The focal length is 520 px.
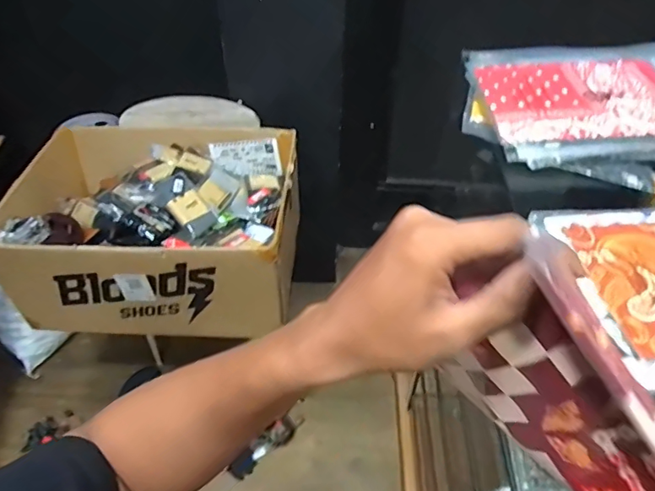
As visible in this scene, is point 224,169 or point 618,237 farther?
point 224,169

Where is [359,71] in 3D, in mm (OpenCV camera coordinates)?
(97, -521, 1545)

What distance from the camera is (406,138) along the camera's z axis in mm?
1701

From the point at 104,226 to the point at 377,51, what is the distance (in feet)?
2.990

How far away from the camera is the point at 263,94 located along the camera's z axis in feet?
4.865

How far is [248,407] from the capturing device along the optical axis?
1.107 feet

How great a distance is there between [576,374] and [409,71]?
141.8cm

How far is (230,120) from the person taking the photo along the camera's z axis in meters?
1.544

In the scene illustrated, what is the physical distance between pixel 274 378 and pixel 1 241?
1118mm

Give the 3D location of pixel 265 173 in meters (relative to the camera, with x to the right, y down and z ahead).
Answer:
(-0.188, -0.218, 1.557)

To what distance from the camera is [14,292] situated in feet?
4.272

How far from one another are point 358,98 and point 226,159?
1.478 ft

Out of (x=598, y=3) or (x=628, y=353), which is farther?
(x=598, y=3)

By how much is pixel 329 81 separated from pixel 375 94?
19.2 cm

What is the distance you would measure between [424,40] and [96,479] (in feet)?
4.739

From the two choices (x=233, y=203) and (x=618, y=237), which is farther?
(x=233, y=203)

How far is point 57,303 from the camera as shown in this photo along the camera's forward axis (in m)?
1.313

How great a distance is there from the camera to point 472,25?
1.473 m

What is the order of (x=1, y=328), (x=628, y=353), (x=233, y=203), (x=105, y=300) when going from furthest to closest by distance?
(x=1, y=328)
(x=233, y=203)
(x=105, y=300)
(x=628, y=353)

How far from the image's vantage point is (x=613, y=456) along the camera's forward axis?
0.296m

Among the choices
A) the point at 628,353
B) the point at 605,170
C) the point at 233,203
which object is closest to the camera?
the point at 628,353

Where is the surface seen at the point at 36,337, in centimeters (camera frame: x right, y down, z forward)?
(-101.9, 32.3, 179.7)

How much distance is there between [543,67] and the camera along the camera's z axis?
2.708ft
